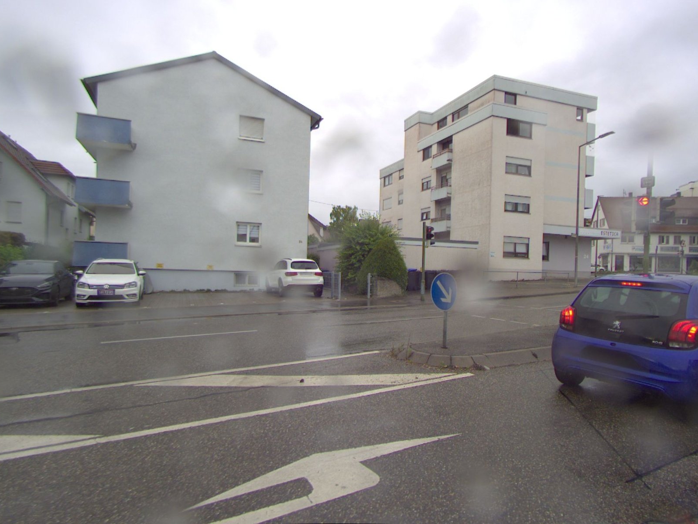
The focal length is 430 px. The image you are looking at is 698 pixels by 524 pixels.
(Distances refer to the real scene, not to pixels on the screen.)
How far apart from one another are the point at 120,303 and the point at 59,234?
2926 centimetres

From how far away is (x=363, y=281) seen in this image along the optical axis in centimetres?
1875

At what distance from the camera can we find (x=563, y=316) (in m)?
5.14

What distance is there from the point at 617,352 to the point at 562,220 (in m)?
36.0

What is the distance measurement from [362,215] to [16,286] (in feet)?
45.2

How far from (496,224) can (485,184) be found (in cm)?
299

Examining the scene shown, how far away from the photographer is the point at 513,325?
9192 millimetres

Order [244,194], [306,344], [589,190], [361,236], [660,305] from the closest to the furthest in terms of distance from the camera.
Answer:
1. [660,305]
2. [306,344]
3. [361,236]
4. [244,194]
5. [589,190]

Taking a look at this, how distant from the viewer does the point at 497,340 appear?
7401 mm

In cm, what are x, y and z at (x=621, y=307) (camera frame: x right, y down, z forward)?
(303, 48, 483)

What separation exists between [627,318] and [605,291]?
419 millimetres

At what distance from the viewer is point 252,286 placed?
72.8 feet

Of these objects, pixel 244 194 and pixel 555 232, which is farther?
pixel 555 232

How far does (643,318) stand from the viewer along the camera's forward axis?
466 centimetres

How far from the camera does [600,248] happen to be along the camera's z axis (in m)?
74.4

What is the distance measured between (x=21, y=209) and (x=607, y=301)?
126 feet

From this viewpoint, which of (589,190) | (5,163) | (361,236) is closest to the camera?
(361,236)

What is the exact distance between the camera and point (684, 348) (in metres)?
4.29

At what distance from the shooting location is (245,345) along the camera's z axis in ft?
72.1

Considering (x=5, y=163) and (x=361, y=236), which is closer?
(x=361, y=236)

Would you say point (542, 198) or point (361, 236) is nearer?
point (361, 236)

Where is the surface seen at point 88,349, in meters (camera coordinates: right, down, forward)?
(-7.50, 2.42, 12.21)

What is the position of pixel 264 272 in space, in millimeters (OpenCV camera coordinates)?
(-4435, 539, 22353)
